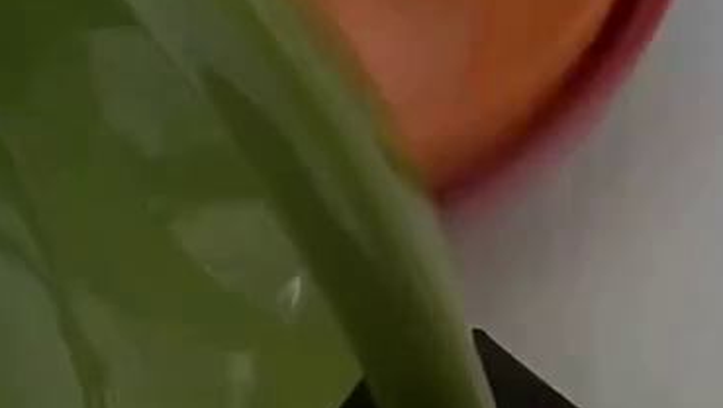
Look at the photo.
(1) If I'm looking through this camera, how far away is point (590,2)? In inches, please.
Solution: approximately 7.1 in
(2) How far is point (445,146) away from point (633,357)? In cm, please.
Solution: approximately 13.3 cm
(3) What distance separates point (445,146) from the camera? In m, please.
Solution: approximately 0.179 m
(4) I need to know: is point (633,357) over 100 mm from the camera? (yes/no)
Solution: yes
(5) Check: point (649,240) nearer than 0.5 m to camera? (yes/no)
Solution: yes
